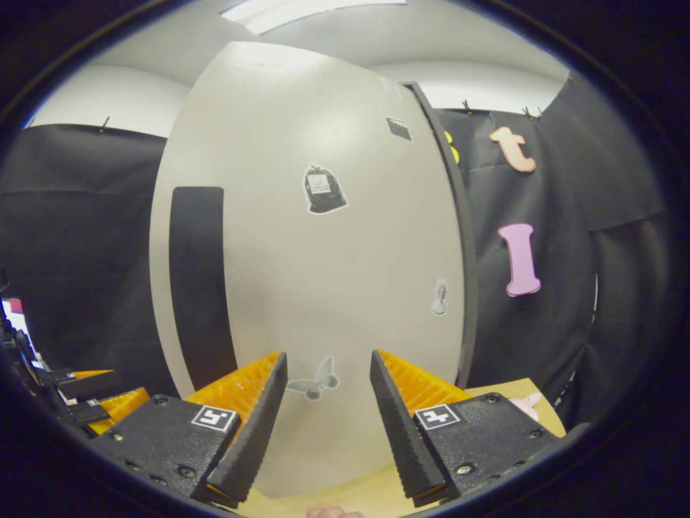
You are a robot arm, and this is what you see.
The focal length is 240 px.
camera-to-spot at pixel column 506, row 247 distance	79.3 cm.
camera-to-spot at pixel column 468, row 406 distance	6.4 cm.
camera-to-spot at pixel column 178, row 409 distance	5.1 cm.
camera-to-spot at pixel column 464, row 367 distance	32.2 cm.
camera-to-spot at pixel column 507, row 303 distance	77.7 cm.
camera-to-spot at pixel column 413, row 426 distance	6.1 cm.
the spot at pixel column 502, row 258 camera depth	80.0 cm.
distance from the spot at pixel column 178, row 409 to the spot at pixel column 506, row 247	105.4 cm.
